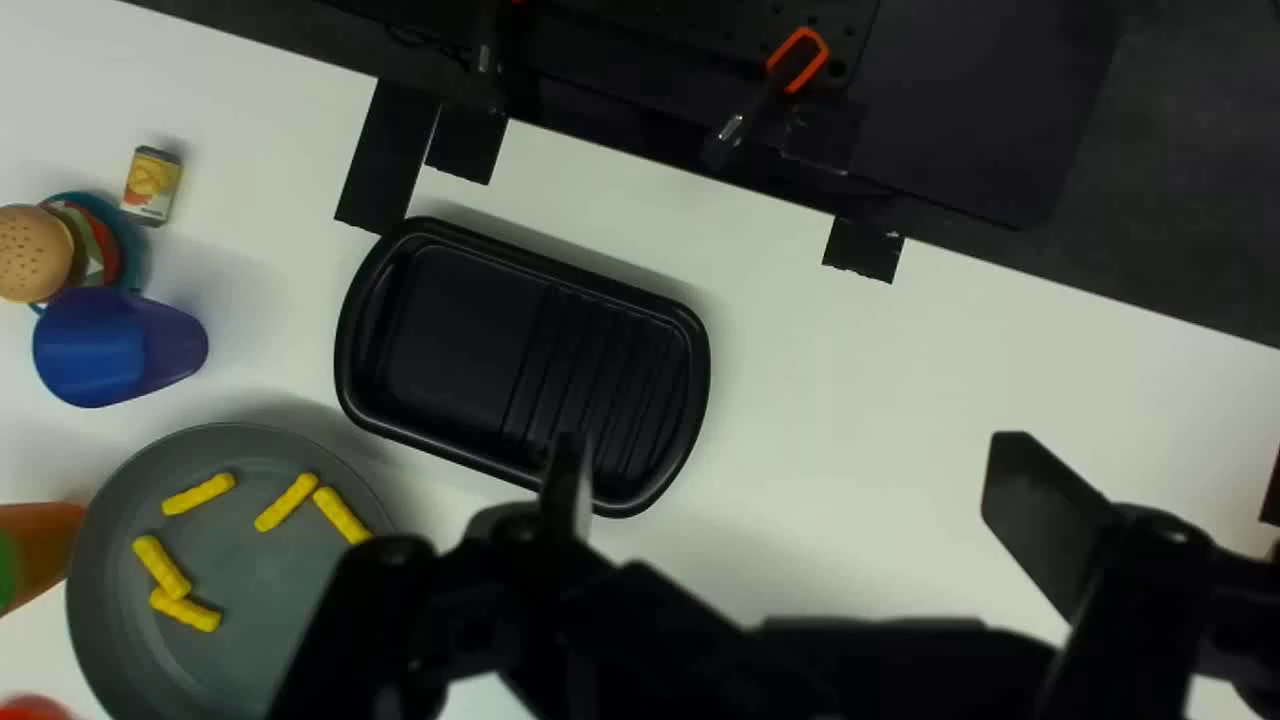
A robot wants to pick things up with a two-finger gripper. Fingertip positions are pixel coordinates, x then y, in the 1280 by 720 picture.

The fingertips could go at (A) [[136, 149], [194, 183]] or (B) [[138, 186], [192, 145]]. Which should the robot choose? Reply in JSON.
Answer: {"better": "A", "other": "finger_hits_object"}

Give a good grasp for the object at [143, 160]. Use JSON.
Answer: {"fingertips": [[117, 179], [200, 192]]}

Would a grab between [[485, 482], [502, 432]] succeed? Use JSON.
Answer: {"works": true}

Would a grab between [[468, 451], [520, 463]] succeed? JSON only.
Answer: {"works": false, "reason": "too_narrow"}

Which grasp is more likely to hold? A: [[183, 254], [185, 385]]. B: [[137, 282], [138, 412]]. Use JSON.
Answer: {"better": "B", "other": "slips"}

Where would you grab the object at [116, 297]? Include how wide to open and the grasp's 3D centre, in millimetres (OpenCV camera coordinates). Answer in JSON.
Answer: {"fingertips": [[120, 282], [125, 412]], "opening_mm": 90, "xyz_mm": [-359, -9, 507]}

